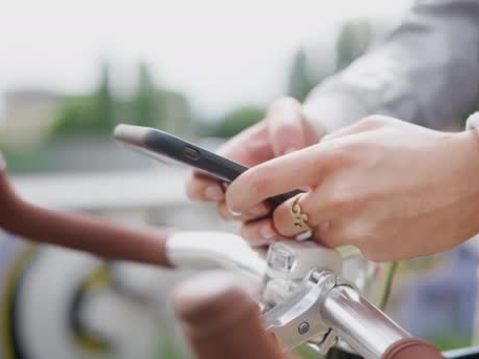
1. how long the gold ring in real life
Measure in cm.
2.1 centimeters
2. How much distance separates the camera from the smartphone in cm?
55.2 centimeters
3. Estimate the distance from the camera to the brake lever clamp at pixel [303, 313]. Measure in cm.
54.7 centimeters
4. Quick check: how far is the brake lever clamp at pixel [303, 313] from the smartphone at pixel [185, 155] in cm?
11.0 centimeters
